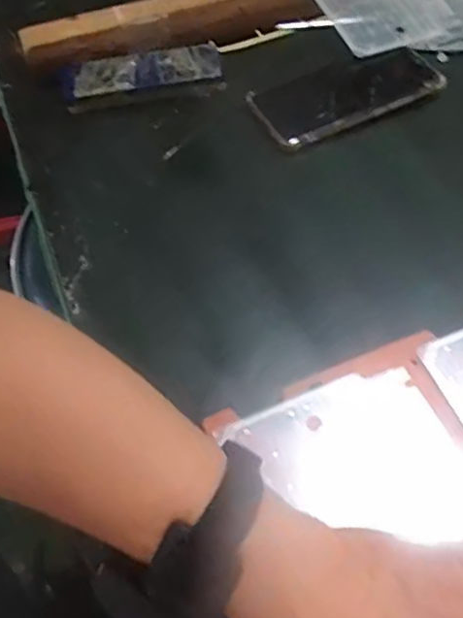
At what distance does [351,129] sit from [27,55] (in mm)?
306

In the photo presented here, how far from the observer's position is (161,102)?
0.538 meters

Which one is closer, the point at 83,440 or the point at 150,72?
the point at 83,440

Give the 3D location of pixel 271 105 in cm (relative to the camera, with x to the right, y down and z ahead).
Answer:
(3.5, -17.9, 53.2)

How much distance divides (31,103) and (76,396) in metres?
0.375

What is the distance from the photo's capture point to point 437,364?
1.307 feet

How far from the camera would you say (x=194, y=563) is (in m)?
0.314

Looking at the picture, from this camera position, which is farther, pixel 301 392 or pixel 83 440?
pixel 301 392

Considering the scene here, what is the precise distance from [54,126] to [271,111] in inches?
7.43

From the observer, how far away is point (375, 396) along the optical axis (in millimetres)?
390

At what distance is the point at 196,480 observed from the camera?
289 mm

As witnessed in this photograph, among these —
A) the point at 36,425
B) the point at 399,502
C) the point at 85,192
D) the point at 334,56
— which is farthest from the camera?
the point at 334,56

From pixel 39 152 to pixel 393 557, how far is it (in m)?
0.400

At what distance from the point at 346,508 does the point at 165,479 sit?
0.123m

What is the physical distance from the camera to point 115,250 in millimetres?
468

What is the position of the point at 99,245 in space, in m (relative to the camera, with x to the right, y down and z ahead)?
(-0.099, -0.048, 0.469)

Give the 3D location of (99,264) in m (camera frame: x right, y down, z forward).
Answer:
(-0.097, -0.034, 0.463)

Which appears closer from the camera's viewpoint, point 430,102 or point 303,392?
point 303,392

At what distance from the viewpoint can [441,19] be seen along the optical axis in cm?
57.6

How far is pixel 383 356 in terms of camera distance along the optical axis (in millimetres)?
403

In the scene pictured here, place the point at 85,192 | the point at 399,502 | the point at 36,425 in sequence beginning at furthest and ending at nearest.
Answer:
the point at 85,192, the point at 399,502, the point at 36,425

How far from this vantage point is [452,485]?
1.193 feet

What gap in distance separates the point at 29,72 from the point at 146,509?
440mm
